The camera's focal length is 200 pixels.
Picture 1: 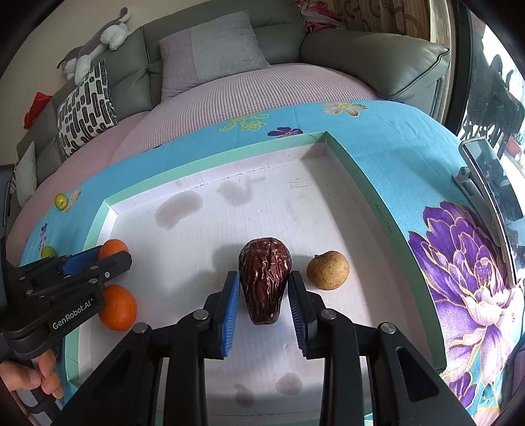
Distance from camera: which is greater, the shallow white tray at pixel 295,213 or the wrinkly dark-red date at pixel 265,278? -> The shallow white tray.
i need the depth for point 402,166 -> 17.8 centimeters.
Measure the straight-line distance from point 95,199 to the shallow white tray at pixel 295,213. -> 35.0 centimeters.
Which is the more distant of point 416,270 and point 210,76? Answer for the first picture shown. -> Point 210,76.
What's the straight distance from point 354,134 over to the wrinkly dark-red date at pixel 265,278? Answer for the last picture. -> 22.6 centimeters.
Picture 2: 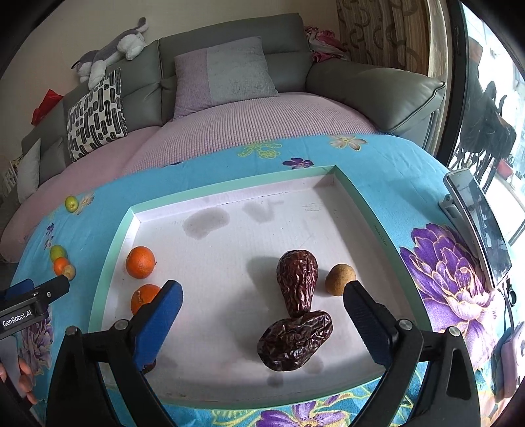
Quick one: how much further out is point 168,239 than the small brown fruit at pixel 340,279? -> 8.3 centimeters.
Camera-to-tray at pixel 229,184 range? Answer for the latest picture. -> 24.5 centimeters.
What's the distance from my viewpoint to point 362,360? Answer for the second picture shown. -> 11.7 centimeters.
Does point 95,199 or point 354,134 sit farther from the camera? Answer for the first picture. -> Point 95,199.
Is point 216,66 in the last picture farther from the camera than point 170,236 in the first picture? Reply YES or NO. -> YES.
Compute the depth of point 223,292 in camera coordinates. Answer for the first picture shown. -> 9.5 centimeters.
